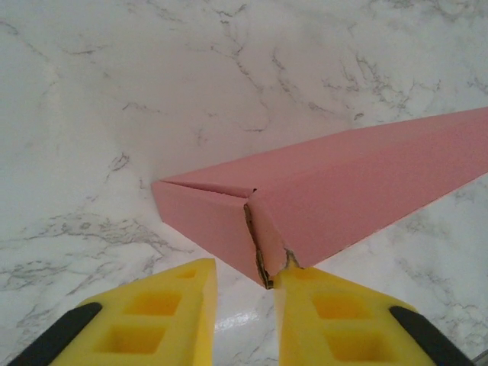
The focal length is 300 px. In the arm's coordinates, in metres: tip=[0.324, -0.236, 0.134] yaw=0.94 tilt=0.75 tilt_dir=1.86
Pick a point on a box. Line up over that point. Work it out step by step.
Box: pixel (344, 183)
Spot straight below the gripper: (246, 274)
Gap right in the picture ~ 0.028 m
Gap up in the picture ~ 0.029 m
Picture right, in the arm's axes = (cos(yaw), sin(yaw)) = (cos(0.94), sin(0.94)) = (0.590, 0.808)
Picture up, in the arm's axes = (-sin(yaw), cos(yaw)) = (-0.808, 0.590)
Move = gap right * picture right + gap up * picture up = 0.028 * (0.590, 0.808) + 0.029 * (-0.808, 0.590) = (-0.007, 0.040) m
New position = tip + move = (0.324, -0.236) + (-0.007, 0.040) = (0.317, -0.196) m
Distance to move = sqrt((-0.007)**2 + 0.040**2) = 0.041 m
Already lined up (within 0.02 m)? 0.041 >= 0.02, so no
